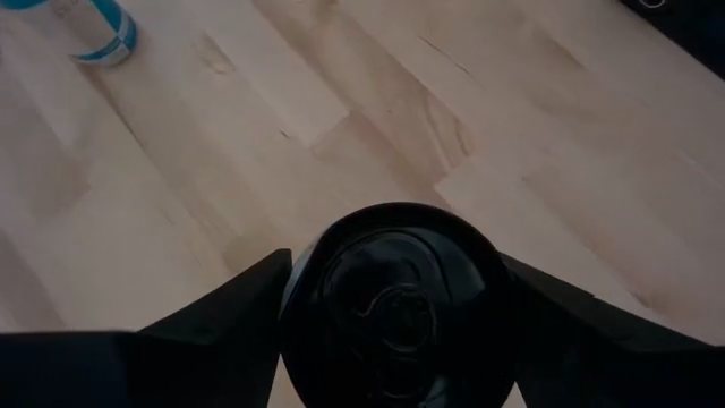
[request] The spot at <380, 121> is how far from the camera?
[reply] about 0.261 m
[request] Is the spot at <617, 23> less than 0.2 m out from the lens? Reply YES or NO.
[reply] NO
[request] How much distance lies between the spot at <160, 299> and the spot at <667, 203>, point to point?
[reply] about 0.343 m
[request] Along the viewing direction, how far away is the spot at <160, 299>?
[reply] about 0.250 m
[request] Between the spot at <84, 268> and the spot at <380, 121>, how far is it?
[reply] about 0.235 m
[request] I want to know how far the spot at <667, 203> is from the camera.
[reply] about 0.234 m
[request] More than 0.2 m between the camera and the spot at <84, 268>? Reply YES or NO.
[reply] YES
